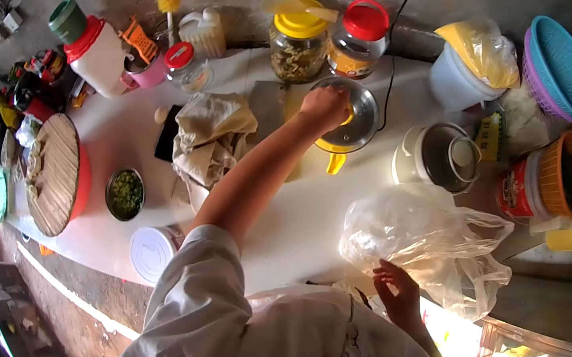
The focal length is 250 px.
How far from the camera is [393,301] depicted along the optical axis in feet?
1.108

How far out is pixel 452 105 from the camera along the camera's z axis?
1.952ft

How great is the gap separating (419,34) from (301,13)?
411 mm

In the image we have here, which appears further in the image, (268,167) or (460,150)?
(460,150)

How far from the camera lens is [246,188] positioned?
31.6 centimetres

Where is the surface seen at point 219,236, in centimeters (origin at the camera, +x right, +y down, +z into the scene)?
(-7.7, 6.7, 27.1)

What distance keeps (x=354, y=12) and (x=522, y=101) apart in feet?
1.890

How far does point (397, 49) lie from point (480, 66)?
0.916ft

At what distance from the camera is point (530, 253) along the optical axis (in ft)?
1.972

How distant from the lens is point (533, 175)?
1.360 feet

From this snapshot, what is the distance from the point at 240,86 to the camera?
0.672m

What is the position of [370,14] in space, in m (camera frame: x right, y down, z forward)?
(0.186, -0.379, 0.449)

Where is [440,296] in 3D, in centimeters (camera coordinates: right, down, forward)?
(32.5, 27.5, 41.8)

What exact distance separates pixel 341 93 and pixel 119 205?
0.645 metres

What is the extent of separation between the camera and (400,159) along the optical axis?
0.546 m

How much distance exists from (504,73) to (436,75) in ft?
0.729

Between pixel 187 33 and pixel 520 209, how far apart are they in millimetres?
1109

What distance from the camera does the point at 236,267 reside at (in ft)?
0.841

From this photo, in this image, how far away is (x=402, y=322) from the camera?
0.332 meters

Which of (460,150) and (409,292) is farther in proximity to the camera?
(460,150)
